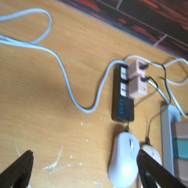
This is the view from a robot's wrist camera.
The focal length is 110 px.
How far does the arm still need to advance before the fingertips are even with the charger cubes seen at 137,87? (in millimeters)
approx. 167mm
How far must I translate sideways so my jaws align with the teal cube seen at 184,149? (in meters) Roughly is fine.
right by 0.24m
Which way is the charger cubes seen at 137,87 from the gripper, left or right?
right
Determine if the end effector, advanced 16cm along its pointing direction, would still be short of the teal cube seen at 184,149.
nope
